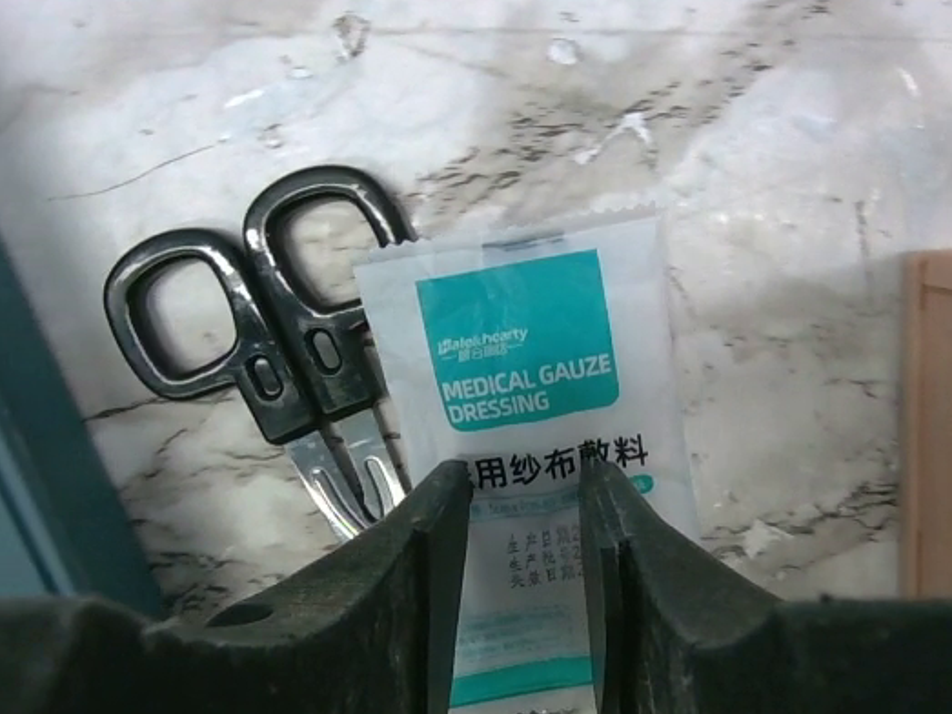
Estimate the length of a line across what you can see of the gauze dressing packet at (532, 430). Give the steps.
True size ≈ 10.4 cm
Edge pixels: (504, 233), (572, 705)
Apparent size = √((572 - 504)² + (705 - 233)²) = 477 px
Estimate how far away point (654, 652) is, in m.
0.063
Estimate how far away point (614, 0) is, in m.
0.136
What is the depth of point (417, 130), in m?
0.140
